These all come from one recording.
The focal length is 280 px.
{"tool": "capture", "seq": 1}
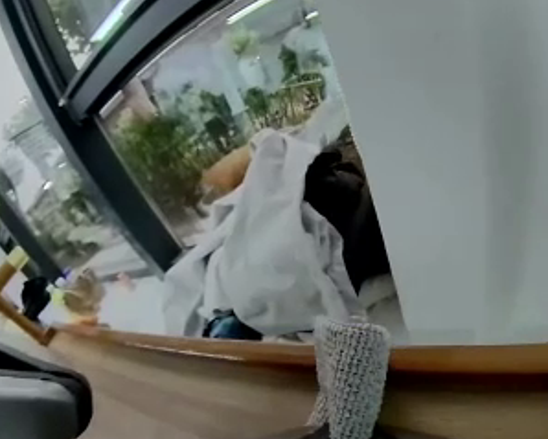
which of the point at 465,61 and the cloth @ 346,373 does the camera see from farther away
point at 465,61

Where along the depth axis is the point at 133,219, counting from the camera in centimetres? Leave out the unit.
97.0

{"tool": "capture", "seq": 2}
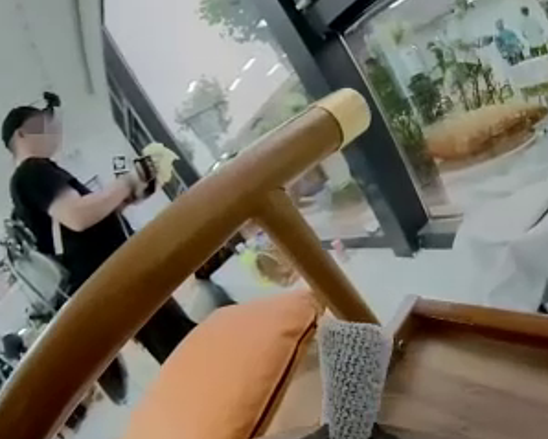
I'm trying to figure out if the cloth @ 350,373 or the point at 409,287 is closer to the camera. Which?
cloth @ 350,373

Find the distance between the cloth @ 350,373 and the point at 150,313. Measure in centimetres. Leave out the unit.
7.8

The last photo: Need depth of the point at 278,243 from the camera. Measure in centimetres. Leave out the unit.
13.6

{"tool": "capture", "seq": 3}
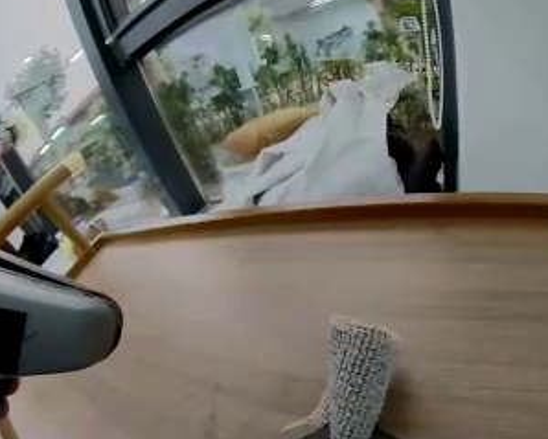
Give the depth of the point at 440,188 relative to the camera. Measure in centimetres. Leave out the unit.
50.8

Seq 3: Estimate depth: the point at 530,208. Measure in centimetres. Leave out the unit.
13.2

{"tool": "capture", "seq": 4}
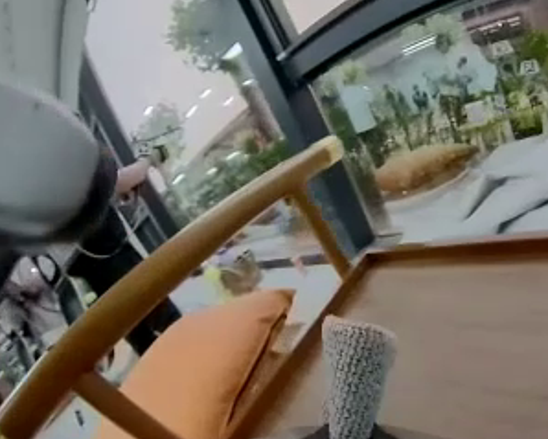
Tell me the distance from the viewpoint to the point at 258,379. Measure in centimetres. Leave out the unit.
47.7

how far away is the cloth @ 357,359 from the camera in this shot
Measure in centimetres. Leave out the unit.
7.8

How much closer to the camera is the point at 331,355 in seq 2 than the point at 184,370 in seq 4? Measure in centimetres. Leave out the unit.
43.9

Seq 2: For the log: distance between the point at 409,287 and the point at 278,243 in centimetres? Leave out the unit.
58.9

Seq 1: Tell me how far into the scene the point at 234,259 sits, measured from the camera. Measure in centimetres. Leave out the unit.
38.2

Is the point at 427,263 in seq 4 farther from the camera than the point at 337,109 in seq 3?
No

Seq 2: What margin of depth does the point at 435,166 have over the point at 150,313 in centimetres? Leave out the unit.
64.5

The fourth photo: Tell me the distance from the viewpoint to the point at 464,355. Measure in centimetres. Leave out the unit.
12.6

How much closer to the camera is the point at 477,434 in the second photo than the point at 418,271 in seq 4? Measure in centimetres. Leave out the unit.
15.8

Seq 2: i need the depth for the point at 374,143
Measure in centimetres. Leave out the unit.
67.2

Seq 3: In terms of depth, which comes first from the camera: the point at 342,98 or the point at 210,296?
point at 210,296

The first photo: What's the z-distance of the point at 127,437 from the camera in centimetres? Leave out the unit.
15.1

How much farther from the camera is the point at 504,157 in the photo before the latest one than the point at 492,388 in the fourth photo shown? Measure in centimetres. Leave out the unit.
15.9

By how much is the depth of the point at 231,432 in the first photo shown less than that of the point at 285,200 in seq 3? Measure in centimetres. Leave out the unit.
38.0

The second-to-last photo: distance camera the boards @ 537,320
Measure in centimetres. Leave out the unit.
8.4

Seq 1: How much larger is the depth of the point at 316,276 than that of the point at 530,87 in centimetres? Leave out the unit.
17.3

